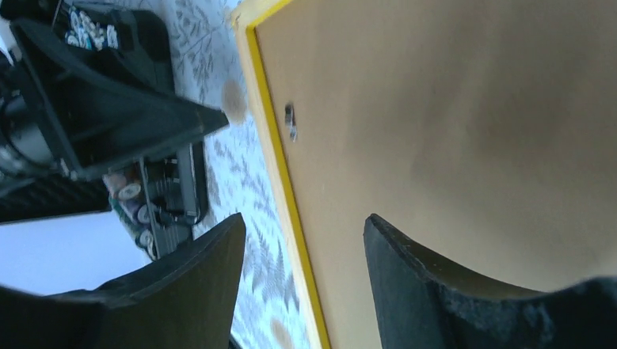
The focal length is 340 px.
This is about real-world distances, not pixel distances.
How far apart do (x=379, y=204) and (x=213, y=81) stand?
0.20 metres

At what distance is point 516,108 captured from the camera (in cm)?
13.0

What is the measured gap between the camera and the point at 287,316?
330 mm

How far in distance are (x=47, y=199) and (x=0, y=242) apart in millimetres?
151

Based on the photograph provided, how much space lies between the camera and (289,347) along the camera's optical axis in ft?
1.13

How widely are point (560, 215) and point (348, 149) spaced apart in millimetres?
109

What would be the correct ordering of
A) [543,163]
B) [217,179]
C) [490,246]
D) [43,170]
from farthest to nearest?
[217,179], [43,170], [490,246], [543,163]

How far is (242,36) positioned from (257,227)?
0.17m

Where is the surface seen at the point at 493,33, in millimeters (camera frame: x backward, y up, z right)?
(-132, 55, 71)

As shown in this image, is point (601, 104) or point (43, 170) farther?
point (43, 170)

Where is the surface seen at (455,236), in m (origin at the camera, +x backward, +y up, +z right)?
(-0.165, -0.030, 0.071)

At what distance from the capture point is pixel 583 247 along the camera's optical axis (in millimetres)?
128

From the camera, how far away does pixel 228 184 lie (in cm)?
35.1

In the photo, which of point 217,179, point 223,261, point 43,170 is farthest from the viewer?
point 217,179

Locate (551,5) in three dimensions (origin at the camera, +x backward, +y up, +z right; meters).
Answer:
(-0.116, 0.057, 0.082)

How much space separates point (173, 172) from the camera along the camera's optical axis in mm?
399

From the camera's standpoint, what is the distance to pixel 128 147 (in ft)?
0.71

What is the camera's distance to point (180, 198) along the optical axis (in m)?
0.41

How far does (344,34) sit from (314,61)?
0.03 m

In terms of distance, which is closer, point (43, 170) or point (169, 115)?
point (169, 115)

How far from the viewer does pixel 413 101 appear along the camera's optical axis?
0.17 meters

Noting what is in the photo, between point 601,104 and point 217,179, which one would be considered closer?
point 601,104

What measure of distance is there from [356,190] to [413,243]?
0.10 m
